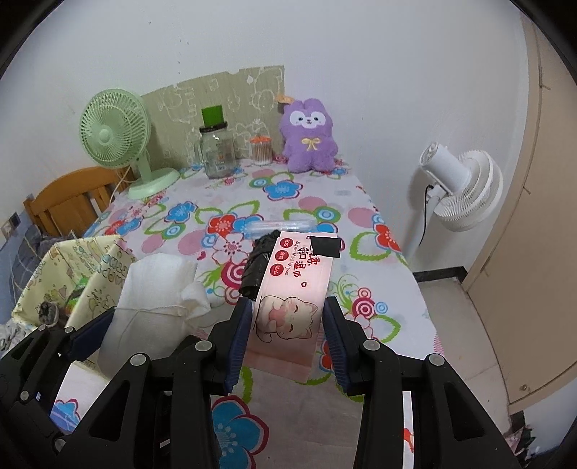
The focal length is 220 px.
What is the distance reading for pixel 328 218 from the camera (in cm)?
37.7

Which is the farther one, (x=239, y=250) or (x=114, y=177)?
(x=114, y=177)

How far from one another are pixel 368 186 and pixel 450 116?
1.427 feet

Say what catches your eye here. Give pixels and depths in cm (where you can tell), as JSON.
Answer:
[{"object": "white floor fan", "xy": [458, 187], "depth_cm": 49.9}, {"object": "black bag", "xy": [256, 267], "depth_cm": 25.7}, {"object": "clear tube", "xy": [281, 227]}]

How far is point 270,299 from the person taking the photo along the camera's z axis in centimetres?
12.5

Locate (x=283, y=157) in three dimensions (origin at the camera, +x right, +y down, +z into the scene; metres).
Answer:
(-0.010, -0.265, 0.622)

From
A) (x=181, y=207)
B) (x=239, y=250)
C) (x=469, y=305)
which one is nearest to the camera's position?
(x=239, y=250)

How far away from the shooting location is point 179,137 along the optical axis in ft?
1.920

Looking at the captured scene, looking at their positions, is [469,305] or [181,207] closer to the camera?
[181,207]

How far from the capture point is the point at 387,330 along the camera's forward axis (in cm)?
21.6

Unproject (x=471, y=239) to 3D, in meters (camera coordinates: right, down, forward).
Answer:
(1.010, -0.043, 0.906)

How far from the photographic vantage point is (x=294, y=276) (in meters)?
0.130

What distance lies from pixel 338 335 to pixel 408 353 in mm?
169

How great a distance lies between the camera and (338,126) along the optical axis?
58.7cm

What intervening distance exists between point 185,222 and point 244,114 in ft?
1.260

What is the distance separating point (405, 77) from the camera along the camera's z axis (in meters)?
0.459

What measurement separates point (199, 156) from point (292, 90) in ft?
1.162

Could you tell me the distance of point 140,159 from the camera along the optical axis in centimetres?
49.4
